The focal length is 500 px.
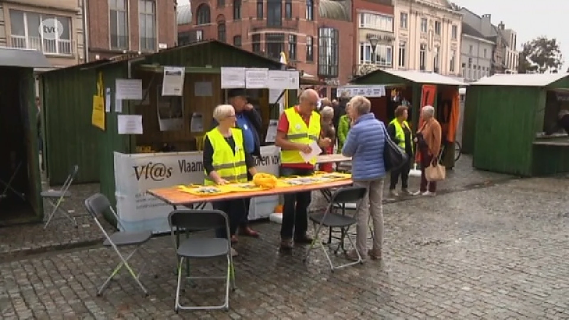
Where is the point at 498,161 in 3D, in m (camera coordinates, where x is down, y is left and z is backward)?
(0.04, -5.24, -12.20)

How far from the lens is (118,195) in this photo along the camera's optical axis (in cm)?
632

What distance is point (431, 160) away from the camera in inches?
353

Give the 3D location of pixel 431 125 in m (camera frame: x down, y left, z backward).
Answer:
(-0.62, -2.60, -8.80)

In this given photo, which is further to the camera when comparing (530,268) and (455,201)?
(455,201)

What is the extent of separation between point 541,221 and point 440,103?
5.52 meters

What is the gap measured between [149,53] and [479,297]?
4.72 m

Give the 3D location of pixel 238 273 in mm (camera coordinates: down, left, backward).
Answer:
(1162, 468, -5090)

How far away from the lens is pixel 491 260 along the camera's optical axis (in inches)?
221

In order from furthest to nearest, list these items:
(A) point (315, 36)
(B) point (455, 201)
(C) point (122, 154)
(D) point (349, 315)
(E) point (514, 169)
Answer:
1. (A) point (315, 36)
2. (E) point (514, 169)
3. (B) point (455, 201)
4. (C) point (122, 154)
5. (D) point (349, 315)

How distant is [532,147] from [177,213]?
1001cm

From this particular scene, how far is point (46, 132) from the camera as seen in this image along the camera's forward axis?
973cm

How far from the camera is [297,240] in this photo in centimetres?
607

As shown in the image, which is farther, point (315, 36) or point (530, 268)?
point (315, 36)

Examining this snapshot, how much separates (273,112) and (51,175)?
5.09m

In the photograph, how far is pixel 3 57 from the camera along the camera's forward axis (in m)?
6.20

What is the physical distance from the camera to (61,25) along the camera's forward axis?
69.4ft

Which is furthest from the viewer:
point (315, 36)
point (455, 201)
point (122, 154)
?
point (315, 36)

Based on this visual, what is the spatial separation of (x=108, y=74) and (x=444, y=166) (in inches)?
246

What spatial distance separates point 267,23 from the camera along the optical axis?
38781mm

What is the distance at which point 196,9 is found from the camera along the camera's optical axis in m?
43.1

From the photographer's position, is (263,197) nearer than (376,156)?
No

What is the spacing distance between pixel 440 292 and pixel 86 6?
23130 mm
